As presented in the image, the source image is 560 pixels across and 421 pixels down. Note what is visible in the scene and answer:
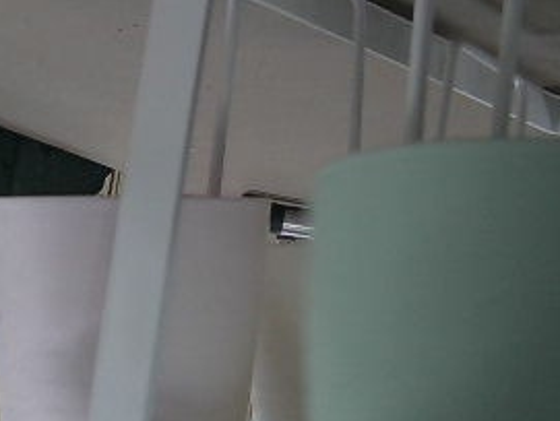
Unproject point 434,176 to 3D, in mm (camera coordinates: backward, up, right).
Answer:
(-132, 5, 21)

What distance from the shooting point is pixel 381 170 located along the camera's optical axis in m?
0.14

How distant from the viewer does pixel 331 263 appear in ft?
0.48

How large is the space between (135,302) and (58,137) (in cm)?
49.6

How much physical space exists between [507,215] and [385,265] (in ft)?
0.06

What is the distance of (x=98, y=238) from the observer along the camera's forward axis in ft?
0.68

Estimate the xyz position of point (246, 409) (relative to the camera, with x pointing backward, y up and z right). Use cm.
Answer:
(-23.8, -5.0, -0.8)

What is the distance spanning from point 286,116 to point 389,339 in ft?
1.18

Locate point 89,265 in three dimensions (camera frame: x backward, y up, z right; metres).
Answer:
(-0.209, -0.012, -0.042)

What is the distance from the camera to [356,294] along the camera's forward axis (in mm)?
141

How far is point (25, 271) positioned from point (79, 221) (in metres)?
0.02

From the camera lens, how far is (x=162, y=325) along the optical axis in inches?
6.57

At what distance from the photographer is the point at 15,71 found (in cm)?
47.7

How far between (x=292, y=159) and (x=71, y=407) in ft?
1.32

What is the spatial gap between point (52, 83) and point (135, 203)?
33.0 cm

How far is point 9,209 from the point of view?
0.711 ft

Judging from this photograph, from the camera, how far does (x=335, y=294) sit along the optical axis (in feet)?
0.48

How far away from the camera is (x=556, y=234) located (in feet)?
0.41
